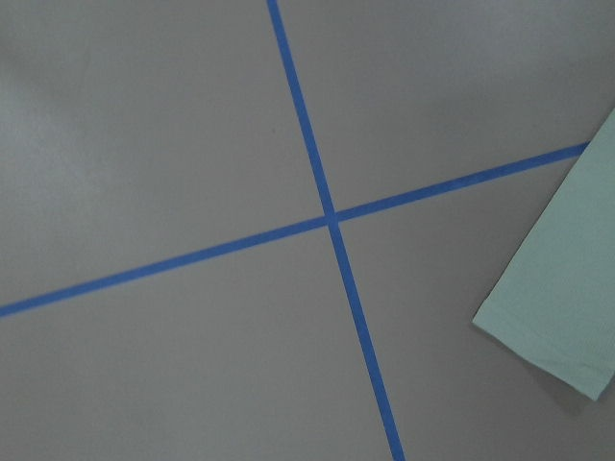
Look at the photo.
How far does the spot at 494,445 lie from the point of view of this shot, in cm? 38.8 cm
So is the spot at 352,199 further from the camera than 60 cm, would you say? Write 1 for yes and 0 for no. 0
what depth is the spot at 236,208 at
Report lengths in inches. 16.9 in
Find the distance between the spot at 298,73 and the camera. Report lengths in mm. 443 mm
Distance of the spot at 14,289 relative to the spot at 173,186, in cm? 18.3 cm
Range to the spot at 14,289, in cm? 43.2 cm
